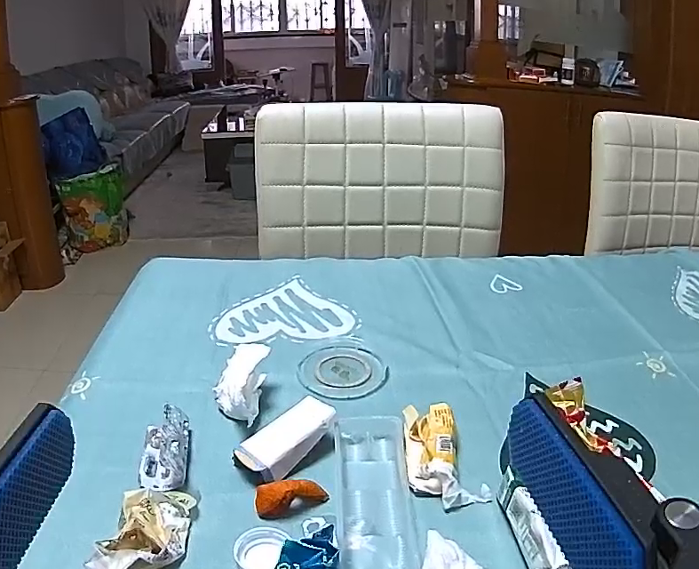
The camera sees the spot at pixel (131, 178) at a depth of 128 inches.
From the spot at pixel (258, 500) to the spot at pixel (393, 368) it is 8 inches.
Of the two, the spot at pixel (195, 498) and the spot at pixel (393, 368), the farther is the spot at pixel (393, 368).
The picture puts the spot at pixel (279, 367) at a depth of 21 inches.
